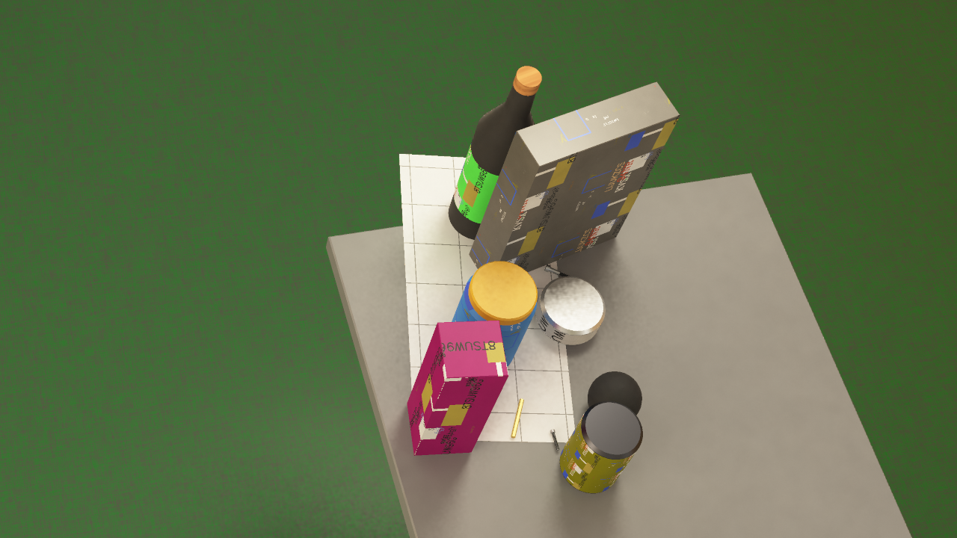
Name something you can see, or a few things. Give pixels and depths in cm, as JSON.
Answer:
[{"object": "ball", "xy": [616, 390], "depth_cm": 190.2}, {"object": "bottle", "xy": [491, 152], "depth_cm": 189.1}]

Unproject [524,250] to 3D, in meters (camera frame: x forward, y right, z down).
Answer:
(1.971, 0.057, -0.023)

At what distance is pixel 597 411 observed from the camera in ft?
6.005

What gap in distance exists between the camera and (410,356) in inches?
76.49

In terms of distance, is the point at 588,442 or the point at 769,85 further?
the point at 769,85

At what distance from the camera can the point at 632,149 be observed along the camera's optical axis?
1.874m

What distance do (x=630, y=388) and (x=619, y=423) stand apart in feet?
0.291

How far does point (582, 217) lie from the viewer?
1.974 m

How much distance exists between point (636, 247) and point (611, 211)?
10.6cm

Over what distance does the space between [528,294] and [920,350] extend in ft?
4.652

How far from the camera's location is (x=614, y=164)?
1.886m

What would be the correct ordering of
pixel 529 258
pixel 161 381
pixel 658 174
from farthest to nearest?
1. pixel 658 174
2. pixel 161 381
3. pixel 529 258

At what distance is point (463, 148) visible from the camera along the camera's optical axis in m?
3.047

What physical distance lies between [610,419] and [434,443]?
0.208 m

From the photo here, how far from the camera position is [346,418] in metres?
2.707

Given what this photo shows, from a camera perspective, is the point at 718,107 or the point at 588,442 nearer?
the point at 588,442

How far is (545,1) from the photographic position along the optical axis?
3.281 metres

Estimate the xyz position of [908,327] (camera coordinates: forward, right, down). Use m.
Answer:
(3.044, 0.827, 0.113)
